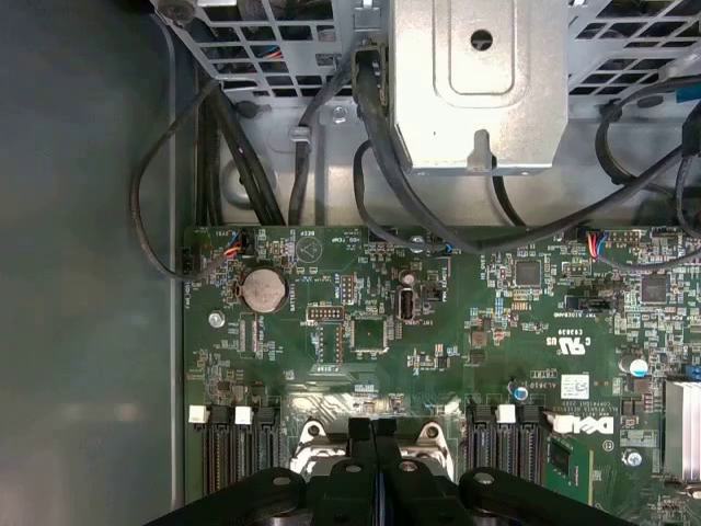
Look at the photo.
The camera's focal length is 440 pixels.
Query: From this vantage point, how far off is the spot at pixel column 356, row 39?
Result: 15.5 centimeters
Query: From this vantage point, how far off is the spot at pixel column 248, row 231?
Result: 19.3 centimeters
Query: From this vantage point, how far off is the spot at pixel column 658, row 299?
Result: 19.9 centimeters
